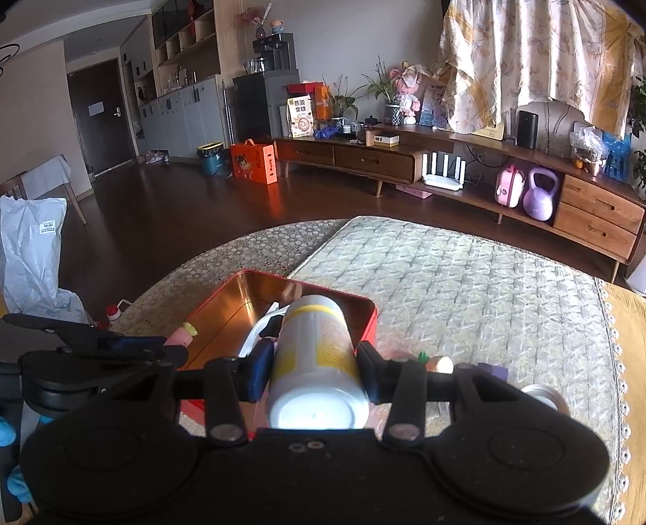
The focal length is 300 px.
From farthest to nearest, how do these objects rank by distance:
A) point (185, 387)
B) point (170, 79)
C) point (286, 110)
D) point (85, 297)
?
1. point (170, 79)
2. point (286, 110)
3. point (85, 297)
4. point (185, 387)

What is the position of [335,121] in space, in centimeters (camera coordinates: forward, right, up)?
(202.1, 13.5, 113.8)

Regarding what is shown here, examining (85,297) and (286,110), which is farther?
(286,110)

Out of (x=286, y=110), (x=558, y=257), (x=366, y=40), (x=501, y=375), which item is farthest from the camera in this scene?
(x=286, y=110)

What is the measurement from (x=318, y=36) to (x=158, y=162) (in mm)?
3081

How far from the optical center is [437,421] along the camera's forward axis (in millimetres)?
254

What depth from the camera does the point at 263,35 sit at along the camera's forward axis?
76.07 inches

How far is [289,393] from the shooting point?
0.321ft

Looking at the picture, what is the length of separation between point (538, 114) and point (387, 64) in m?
1.022

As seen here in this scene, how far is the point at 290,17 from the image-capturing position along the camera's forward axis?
70.19 inches

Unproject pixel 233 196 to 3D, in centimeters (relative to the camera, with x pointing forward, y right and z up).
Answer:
(217.9, -63.8, 60.6)

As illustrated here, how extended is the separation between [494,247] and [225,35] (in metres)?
2.923

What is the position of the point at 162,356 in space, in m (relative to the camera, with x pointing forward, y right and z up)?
(0.189, -0.110, -0.058)

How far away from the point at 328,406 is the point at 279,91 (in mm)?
2447

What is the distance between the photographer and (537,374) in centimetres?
27.1

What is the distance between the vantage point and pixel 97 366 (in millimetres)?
121

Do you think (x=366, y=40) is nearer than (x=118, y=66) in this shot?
Yes

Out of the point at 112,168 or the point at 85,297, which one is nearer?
the point at 85,297

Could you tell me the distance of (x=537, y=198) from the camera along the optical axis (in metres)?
1.173

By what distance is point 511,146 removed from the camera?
126.9cm

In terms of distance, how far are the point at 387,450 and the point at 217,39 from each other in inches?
123.40

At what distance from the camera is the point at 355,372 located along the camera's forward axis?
110mm

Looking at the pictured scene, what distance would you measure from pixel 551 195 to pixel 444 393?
1.598m
